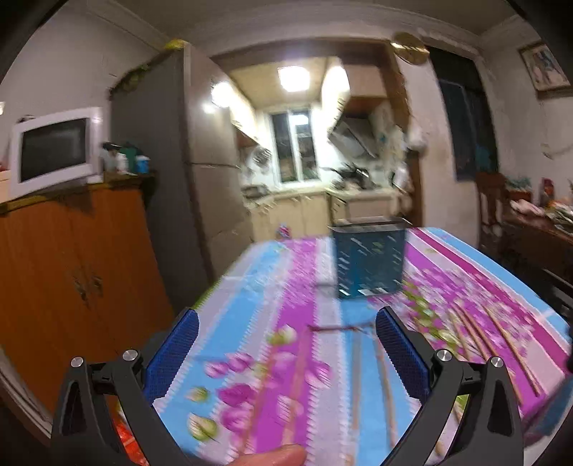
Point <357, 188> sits 7.0 ft from the camera.
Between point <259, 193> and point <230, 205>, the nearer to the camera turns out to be point <230, 205>.
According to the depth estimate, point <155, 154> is 2.8 ft from the camera.
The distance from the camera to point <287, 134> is 11.3 ft.
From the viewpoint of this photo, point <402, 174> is 4.9 ft away.
